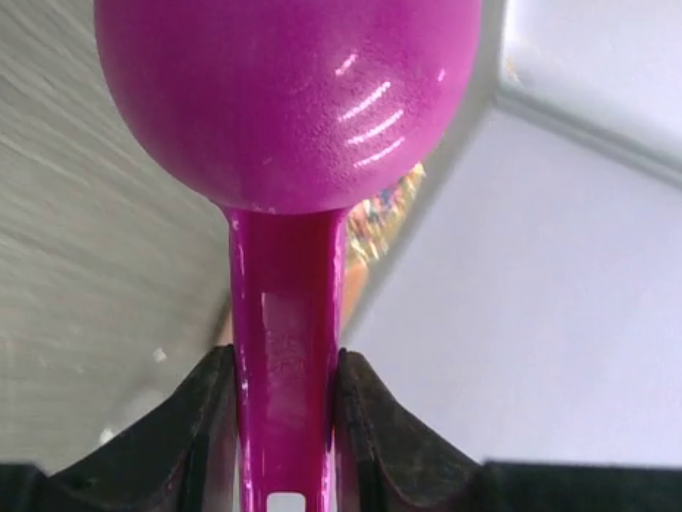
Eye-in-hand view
Judging by depth only, is the surface at column 275, row 455 nearer to the viewer than the surface at column 461, row 360?
1: No 2: Yes
2
Distance from camera: which is greater, the surface at column 49, row 468 or the surface at column 430, row 112?
1: the surface at column 430, row 112 2: the surface at column 49, row 468
1
Hey, which is nearer the camera, the surface at column 333, row 399 or the surface at column 456, row 144?
1: the surface at column 333, row 399 2: the surface at column 456, row 144
1
What's the depth of the surface at column 351, row 272 in this frame?
1: 61.7 centimeters 2: 28.9 centimeters 3: 13.5 centimeters
1
For the log: distance between the surface at column 456, row 144 and the surface at column 333, row 399?
1: 85.6 centimeters 2: 412.9 centimeters 3: 188.0 centimeters
1
